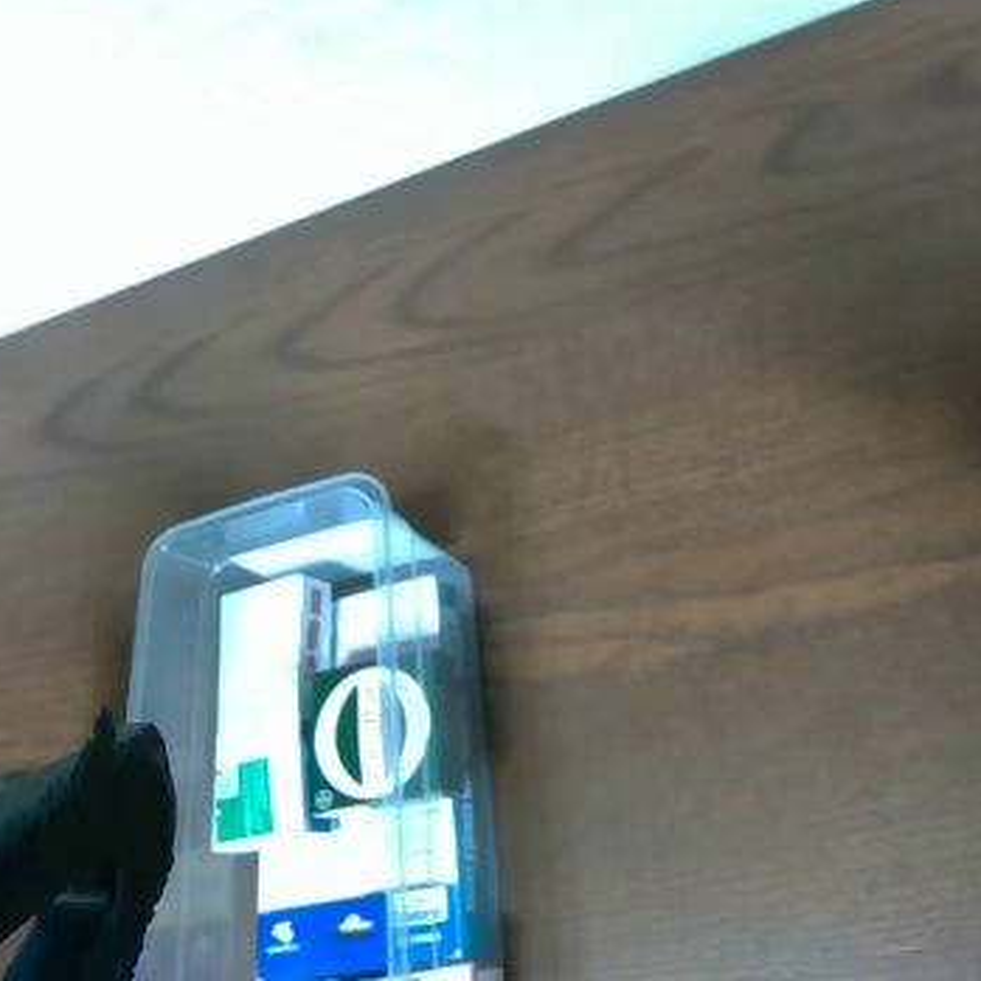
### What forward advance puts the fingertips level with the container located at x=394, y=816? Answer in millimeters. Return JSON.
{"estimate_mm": 225}

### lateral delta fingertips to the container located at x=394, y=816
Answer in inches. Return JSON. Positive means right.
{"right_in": -3.9}

